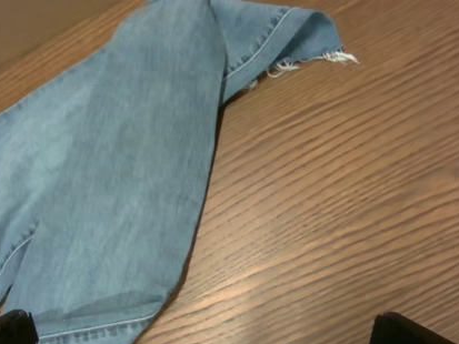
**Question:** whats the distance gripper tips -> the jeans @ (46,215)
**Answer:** 13.8 inches

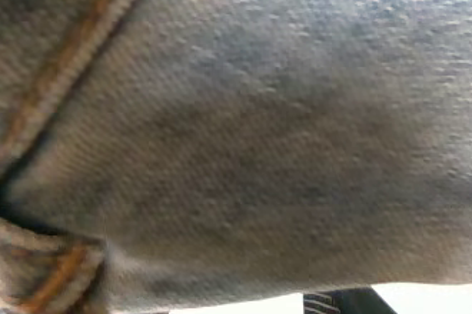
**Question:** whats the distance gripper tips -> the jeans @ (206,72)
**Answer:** 1.9 inches

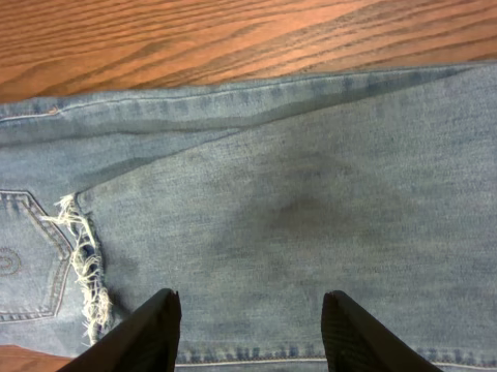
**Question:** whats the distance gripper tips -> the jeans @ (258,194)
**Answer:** 5.8 inches

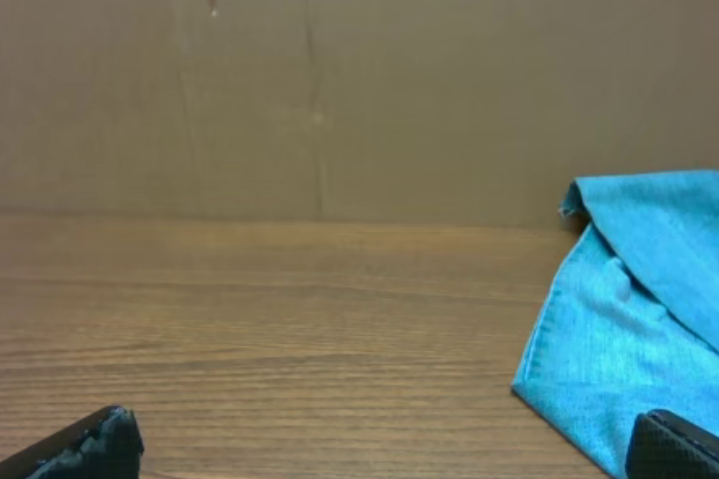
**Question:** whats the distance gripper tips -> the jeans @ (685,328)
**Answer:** 16.7 inches

